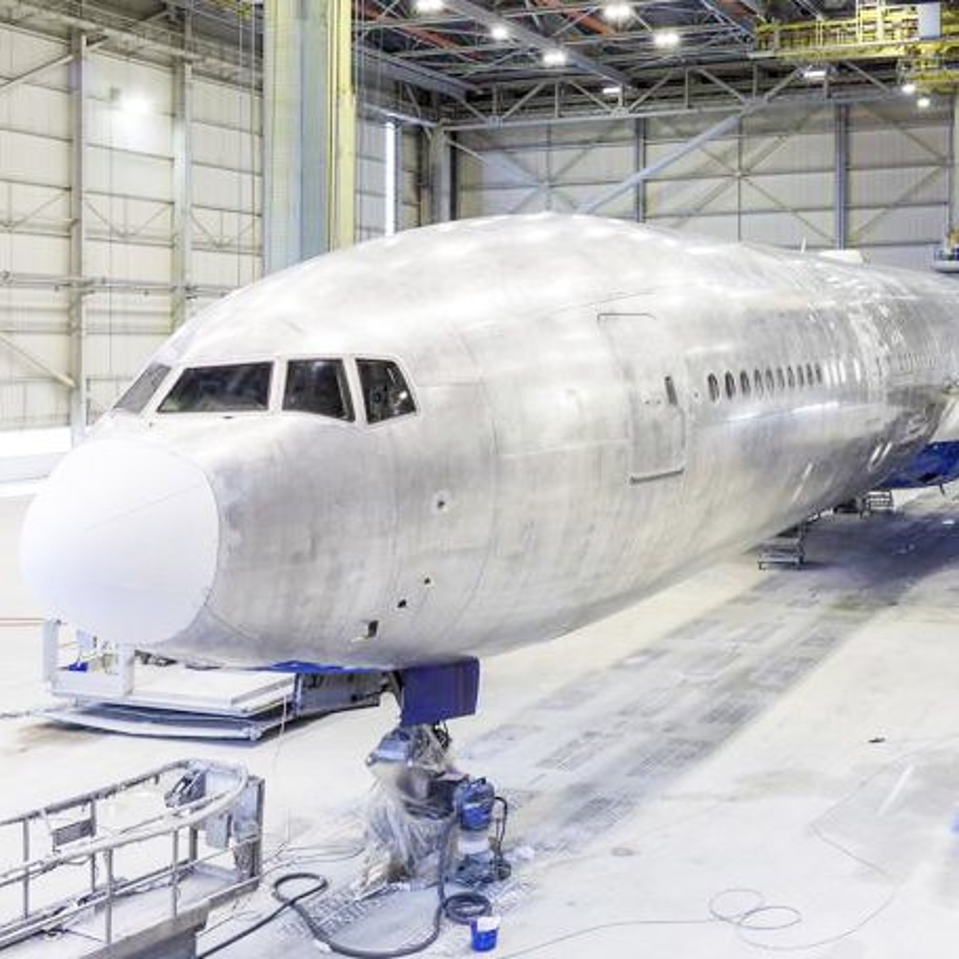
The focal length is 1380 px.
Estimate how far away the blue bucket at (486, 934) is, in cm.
882.8
